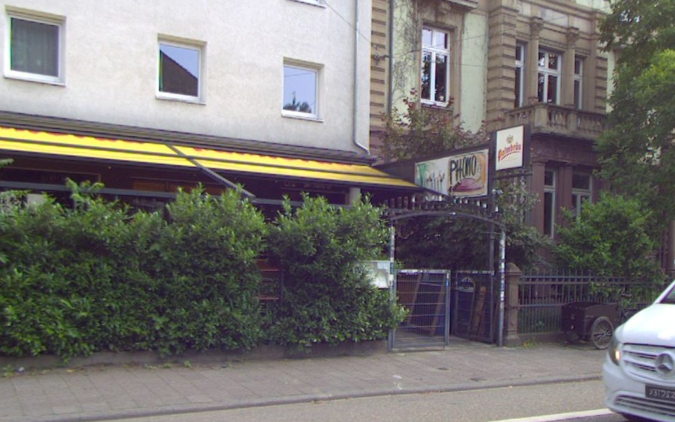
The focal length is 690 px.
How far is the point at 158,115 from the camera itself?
1622 cm

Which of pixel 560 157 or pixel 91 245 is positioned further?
pixel 560 157

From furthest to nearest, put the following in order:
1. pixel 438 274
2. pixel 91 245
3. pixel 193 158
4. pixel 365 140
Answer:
pixel 365 140 > pixel 438 274 > pixel 193 158 > pixel 91 245

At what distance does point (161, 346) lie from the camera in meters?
10.1

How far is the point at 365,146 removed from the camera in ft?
62.4

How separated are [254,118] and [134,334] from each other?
845 cm

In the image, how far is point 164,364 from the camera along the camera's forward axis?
974 cm

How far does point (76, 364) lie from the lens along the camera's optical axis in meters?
9.43

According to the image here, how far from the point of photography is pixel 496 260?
13514 millimetres

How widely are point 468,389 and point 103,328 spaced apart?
16.9 feet

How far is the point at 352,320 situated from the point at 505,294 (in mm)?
3728

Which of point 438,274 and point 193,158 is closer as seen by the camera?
point 193,158

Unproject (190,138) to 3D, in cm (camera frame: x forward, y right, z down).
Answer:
(1620, -340, -159)

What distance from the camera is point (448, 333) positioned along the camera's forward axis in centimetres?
1417

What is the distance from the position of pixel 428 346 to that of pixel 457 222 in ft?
10.9

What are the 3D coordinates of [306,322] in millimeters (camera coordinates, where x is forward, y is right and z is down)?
(11152, -508, 1759)

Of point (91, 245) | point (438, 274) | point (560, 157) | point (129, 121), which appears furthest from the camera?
point (560, 157)

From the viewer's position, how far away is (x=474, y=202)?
43.8 ft

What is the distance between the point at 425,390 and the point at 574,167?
14068 millimetres

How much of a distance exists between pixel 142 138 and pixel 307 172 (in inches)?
148

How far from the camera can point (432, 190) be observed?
613 inches

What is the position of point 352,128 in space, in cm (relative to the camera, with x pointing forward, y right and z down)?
(1872, 41, -211)
